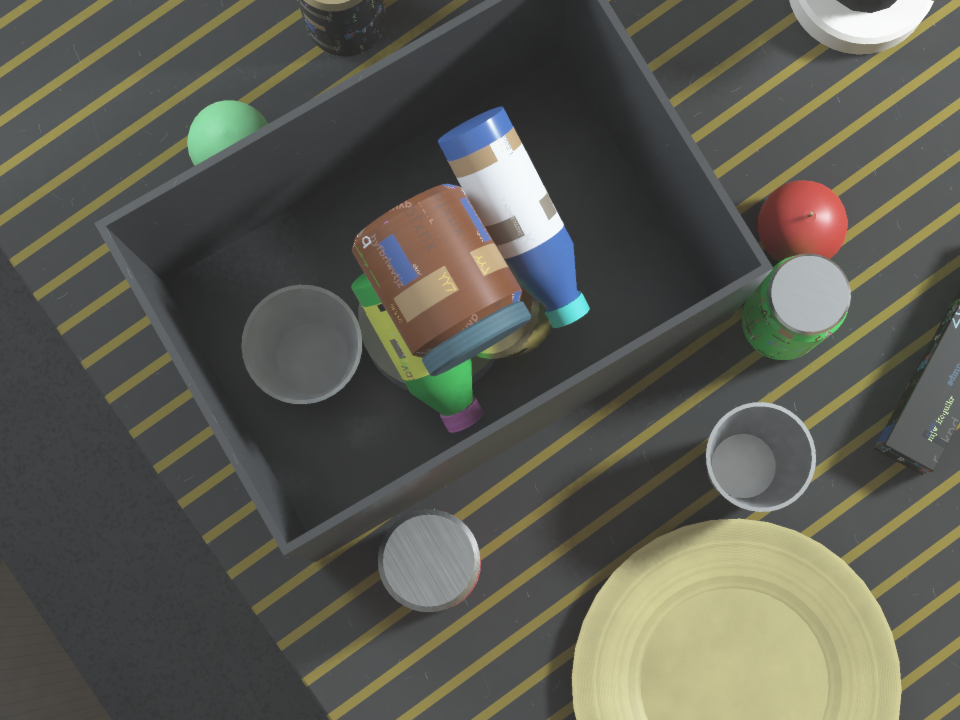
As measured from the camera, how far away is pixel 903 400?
1.399 meters

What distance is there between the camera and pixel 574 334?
142.4cm

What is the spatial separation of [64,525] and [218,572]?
185mm

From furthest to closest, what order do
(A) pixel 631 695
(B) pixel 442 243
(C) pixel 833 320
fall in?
(A) pixel 631 695 → (C) pixel 833 320 → (B) pixel 442 243

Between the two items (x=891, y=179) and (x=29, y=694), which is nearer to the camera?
(x=891, y=179)

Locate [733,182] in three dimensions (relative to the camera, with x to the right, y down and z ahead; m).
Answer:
(0.204, -0.143, 1.442)

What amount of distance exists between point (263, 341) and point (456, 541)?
225 mm

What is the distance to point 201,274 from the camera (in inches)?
56.39

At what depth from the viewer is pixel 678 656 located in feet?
4.559

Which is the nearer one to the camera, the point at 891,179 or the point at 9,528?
the point at 891,179

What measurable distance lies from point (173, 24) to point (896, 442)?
0.667 metres

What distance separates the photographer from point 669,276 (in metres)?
1.430

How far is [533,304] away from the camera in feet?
4.256

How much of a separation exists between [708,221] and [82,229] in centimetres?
50.7

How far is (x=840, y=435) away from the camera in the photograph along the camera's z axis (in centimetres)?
141.5

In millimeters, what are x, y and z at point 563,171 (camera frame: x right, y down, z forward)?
(67, -151, 1441)

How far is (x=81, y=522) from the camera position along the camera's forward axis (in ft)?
6.719
